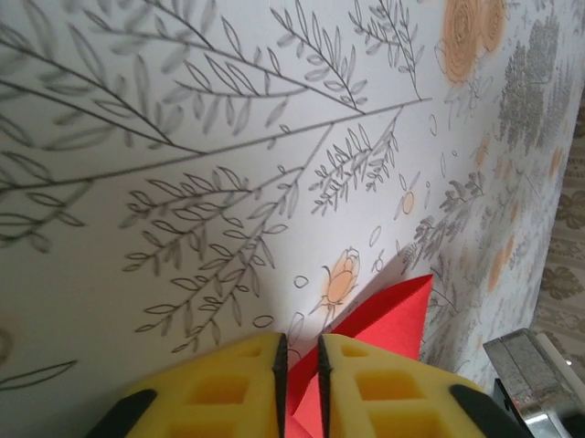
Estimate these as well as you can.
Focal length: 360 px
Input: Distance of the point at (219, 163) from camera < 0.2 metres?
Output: yes
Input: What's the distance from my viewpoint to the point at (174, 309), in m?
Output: around 0.07 metres
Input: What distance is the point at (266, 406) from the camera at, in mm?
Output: around 61 millimetres
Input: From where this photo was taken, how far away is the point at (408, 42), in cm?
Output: around 12 centimetres
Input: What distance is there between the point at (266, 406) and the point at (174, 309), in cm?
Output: around 3 centimetres
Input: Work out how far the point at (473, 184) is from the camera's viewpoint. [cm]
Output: around 20 centimetres
